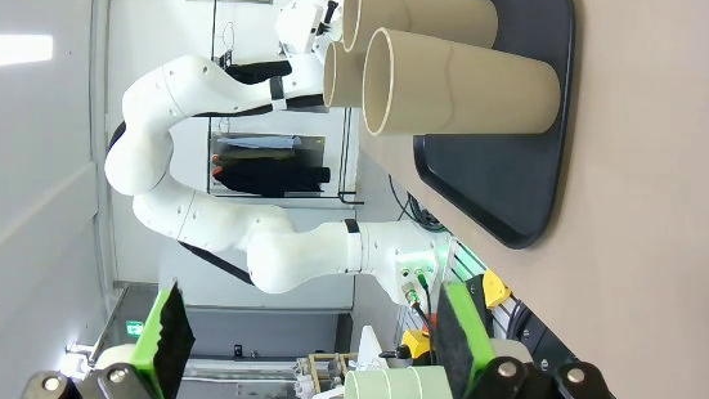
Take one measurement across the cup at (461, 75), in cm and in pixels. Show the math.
True size: about 7.1 cm
Edge pixels: (461, 44), (461, 133)
Size in the image = 133 - 44 = 89 px
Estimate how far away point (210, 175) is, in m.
4.310
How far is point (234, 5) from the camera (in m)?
4.205
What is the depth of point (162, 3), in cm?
419.6
